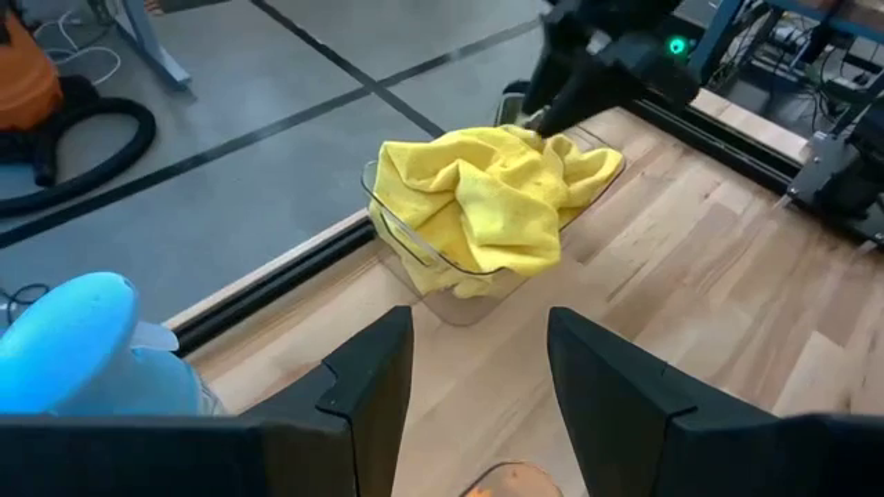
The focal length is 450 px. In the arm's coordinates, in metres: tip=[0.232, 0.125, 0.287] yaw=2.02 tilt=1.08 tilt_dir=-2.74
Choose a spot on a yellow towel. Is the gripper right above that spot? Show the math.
Yellow towel: at (484, 193)
Where the gripper would land: below the picture
Offset right in the picture ≈ 0.041 m
Offset up in the picture ≈ 0.255 m
Picture right, in the arm's axes = (cos(yaw), sin(yaw)) = (cos(2.02), sin(2.02)) = (-0.434, 0.901)
Picture up, in the arm's axes = (-sin(yaw), cos(yaw)) = (-0.901, -0.434)
Move = offset right · picture right + offset up · picture up = 0.041 · (-0.434, 0.901) + 0.255 · (-0.901, -0.434) = (-0.248, -0.074) m
Target = tip + move = (0.232, 0.125) + (-0.248, -0.074) = (-0.016, 0.051) m
Distance to move = √((-0.248)² + (-0.074)²) = 0.259 m
Lined up (within 0.02 m)? 0.259 ≥ 0.02, so no
